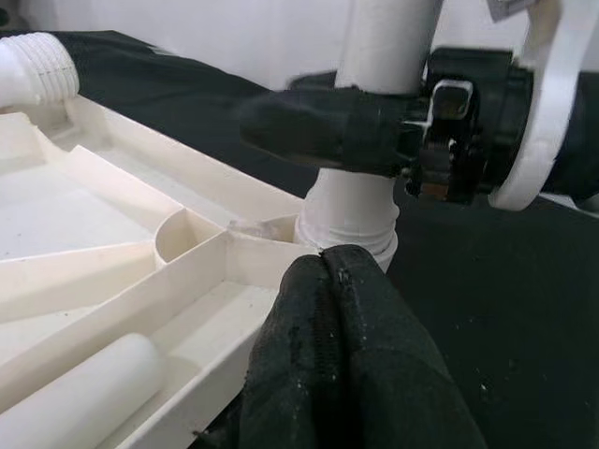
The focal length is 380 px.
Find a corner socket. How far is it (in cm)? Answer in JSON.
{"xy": [348, 220], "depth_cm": 17.9}
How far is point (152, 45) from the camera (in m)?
0.602
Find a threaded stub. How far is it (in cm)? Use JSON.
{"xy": [37, 65], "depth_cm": 27.7}
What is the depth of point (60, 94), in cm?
29.3
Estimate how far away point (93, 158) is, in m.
0.250
